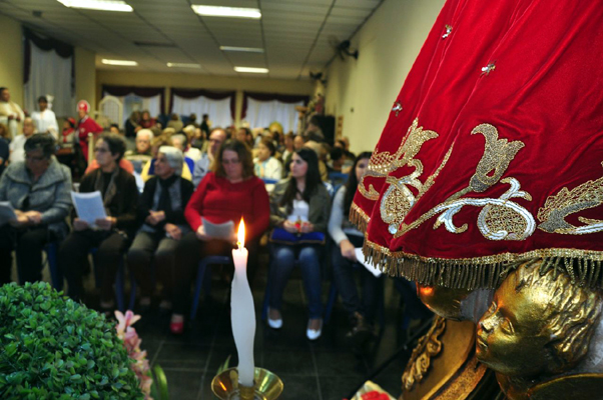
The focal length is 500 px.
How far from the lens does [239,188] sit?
3.41 metres

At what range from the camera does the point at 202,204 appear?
3.46 meters

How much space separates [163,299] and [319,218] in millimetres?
1231

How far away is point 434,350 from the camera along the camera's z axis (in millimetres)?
1010

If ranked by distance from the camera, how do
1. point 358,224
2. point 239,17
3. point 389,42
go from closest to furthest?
point 358,224 < point 389,42 < point 239,17

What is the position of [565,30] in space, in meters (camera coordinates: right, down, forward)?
(0.38, -0.24, 0.71)

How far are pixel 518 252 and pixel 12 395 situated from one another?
2.27 feet

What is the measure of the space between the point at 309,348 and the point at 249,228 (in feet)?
2.80

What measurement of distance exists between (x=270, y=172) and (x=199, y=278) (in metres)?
2.61

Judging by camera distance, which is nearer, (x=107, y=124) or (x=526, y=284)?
(x=526, y=284)

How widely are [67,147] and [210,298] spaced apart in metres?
6.21

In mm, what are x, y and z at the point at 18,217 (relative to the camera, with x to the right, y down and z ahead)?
(-1841, 114, 3248)

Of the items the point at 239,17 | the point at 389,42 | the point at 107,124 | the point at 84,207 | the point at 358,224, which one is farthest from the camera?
the point at 107,124

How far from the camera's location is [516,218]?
0.72 meters

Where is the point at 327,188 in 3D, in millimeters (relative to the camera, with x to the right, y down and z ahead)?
(191, -86, 3736)

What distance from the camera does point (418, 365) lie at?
41.4 inches

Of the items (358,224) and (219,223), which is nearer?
(358,224)

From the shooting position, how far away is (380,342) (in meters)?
3.20

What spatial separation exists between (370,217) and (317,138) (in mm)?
5911

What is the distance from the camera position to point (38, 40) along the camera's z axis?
32.9ft

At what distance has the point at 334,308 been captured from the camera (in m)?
3.79

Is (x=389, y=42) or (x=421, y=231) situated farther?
(x=389, y=42)

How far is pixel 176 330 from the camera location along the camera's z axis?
10.2 feet
